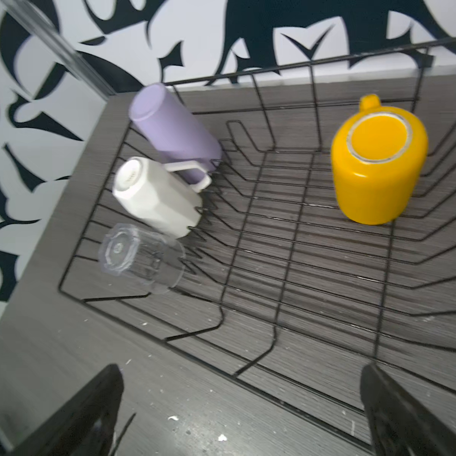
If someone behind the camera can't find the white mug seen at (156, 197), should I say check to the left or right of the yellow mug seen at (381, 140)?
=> left
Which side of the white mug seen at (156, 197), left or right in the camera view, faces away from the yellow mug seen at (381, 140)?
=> left
